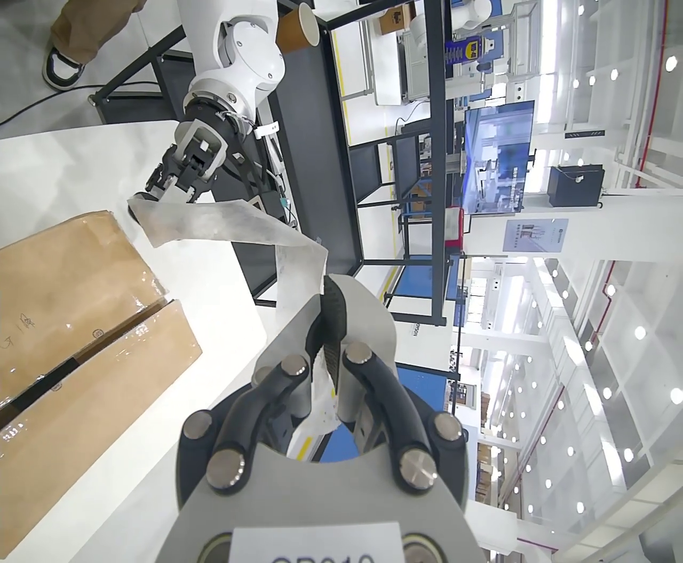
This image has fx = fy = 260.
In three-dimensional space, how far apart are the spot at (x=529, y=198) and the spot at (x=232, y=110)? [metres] Around 4.009m.
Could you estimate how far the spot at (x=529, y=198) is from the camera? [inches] Around 124.0in.
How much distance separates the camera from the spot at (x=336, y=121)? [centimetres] Around 79.1cm.
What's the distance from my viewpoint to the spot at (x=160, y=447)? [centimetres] Around 53.0cm.
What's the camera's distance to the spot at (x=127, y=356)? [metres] Around 0.312m.
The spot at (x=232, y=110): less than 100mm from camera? No.
